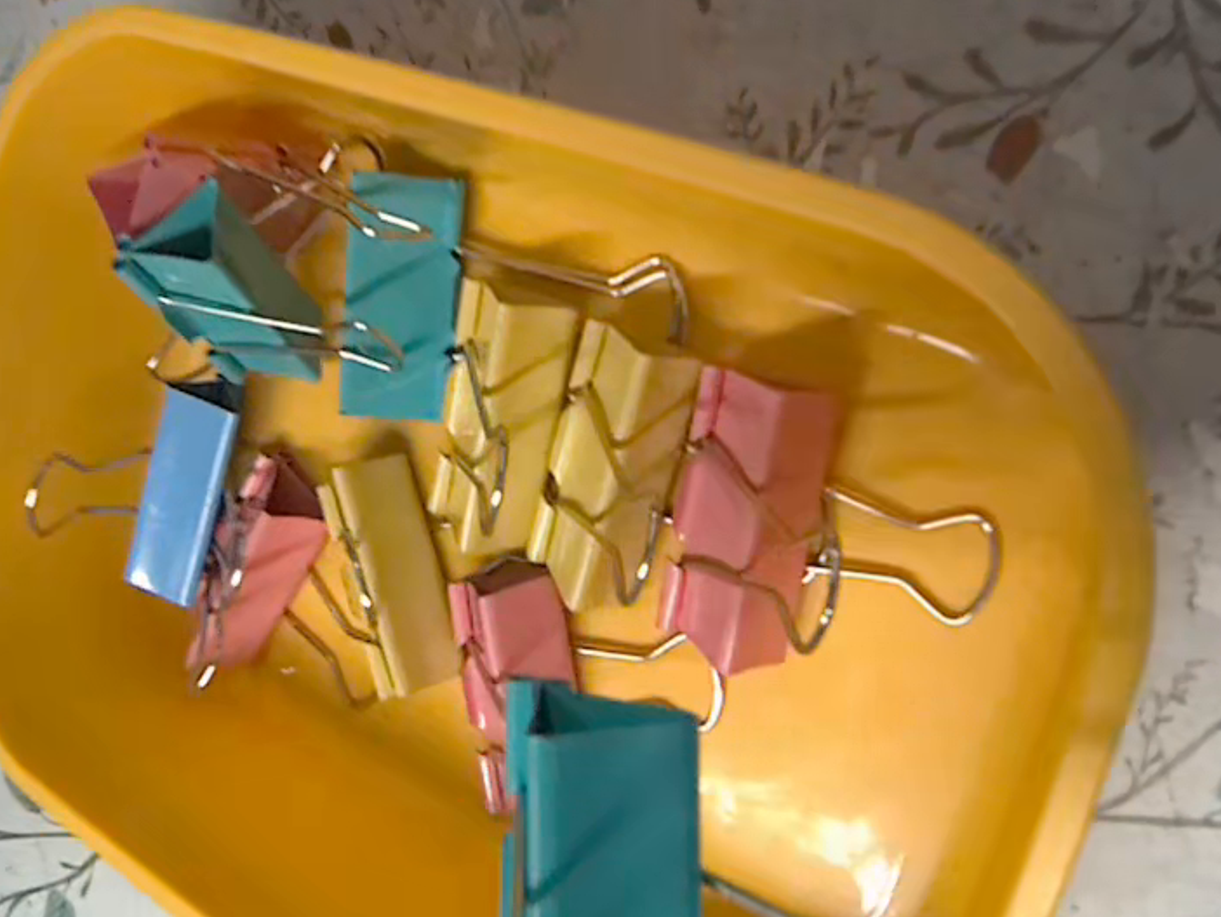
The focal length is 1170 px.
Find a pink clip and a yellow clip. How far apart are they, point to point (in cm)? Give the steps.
Pink clip: pixel (273, 528), depth ≈ 27.7 cm
Yellow clip: pixel (378, 505), depth ≈ 26.4 cm
Gap across the image ≈ 2.7 cm
Depth gap = 27.7 - 26.4 = 1.3 cm
Distance = √(gap across the image² + depth gap²) = √(2.7² + 1.3²) = 3.0 cm
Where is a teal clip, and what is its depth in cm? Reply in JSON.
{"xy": [413, 260], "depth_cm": 25.8}
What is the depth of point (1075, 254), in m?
0.20
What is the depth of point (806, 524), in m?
0.22
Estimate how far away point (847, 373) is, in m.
0.22
